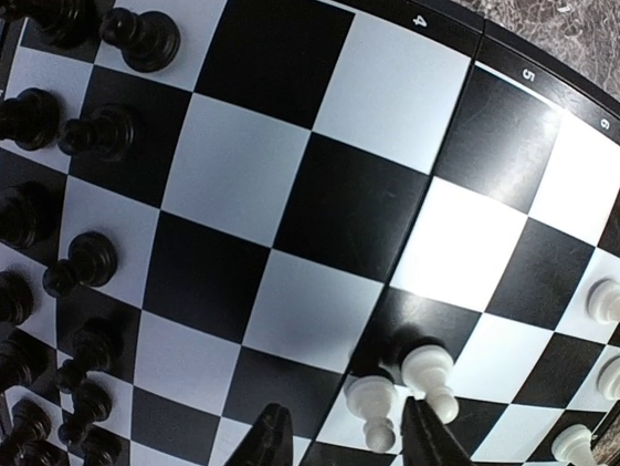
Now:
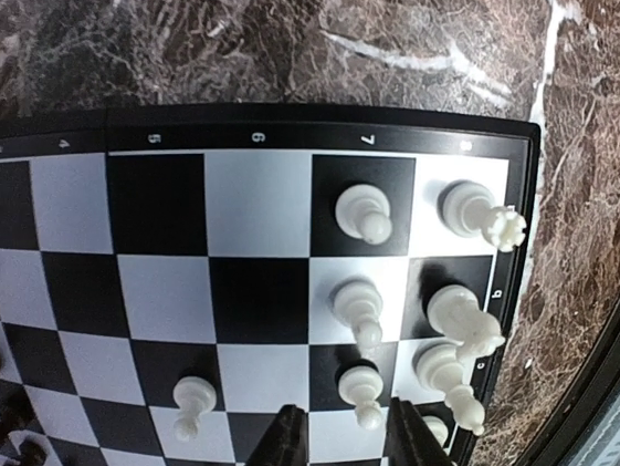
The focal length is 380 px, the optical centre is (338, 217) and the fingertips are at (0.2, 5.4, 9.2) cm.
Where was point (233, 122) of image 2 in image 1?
[595, 101]
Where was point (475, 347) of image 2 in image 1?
out of view
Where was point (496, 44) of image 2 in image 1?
out of view
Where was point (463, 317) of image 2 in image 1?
out of view
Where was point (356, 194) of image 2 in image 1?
out of view
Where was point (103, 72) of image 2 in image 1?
out of view
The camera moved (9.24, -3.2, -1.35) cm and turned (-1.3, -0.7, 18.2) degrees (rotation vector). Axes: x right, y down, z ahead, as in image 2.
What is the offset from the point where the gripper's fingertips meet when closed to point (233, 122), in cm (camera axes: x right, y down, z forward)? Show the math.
Match in image 1: (595, 101)
Lens distortion: too large to triangulate
Depth ≈ 10.3 cm
Right of the camera ≈ -3.0 cm
Down from the camera ≈ -2.7 cm
From the fingertips = (right, down, depth) − fingertips = (-3.0, -2.7, 10.3) − (0.2, 5.4, 9.2) = (-3.2, -8.1, 1.1) cm
Is that point where the fingertips would close? no
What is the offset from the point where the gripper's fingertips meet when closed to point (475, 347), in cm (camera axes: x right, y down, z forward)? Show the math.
Match in image 1: out of view, so can't triangulate
Depth ≈ 9.9 cm
Right of the camera ≈ 3.9 cm
Down from the camera ≈ 3.7 cm
From the fingertips = (right, down, depth) − fingertips = (3.9, 3.7, 9.9) − (0.2, 5.4, 9.2) = (3.7, -1.7, 0.7) cm
Is that point where the fingertips would close? maybe
